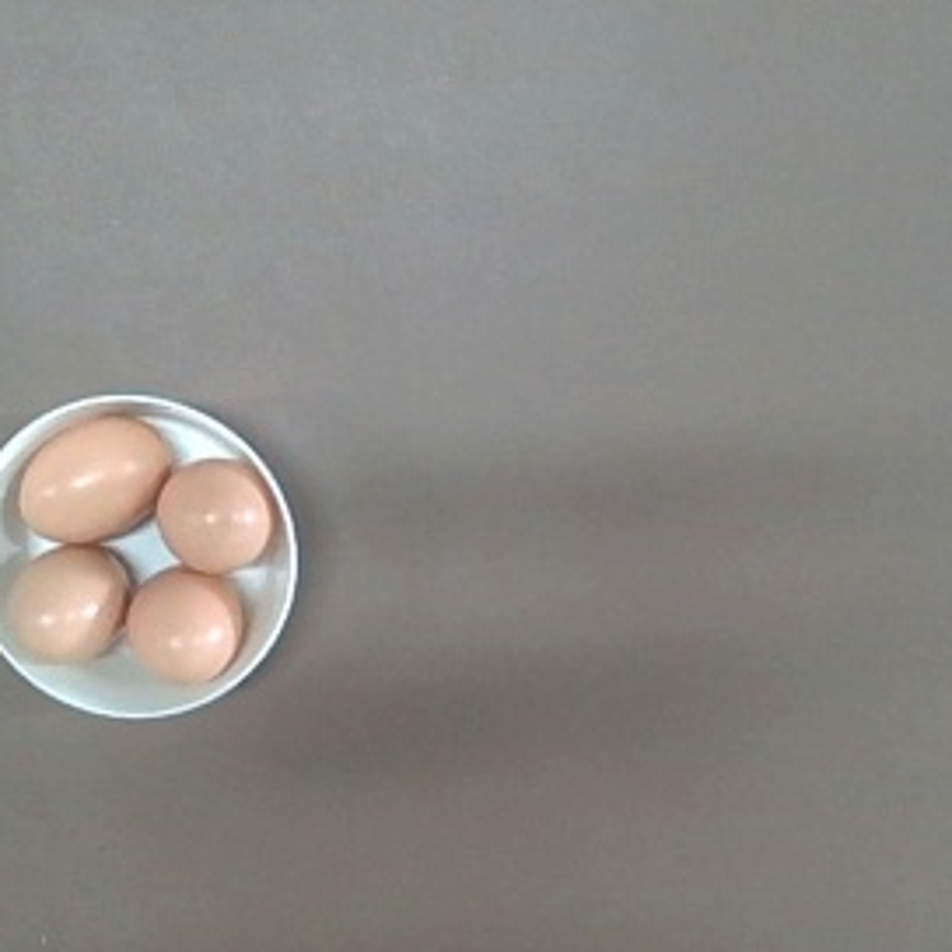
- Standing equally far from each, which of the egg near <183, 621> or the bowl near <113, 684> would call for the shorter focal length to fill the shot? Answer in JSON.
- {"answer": "the bowl"}
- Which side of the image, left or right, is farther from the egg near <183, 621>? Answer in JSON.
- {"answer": "right"}
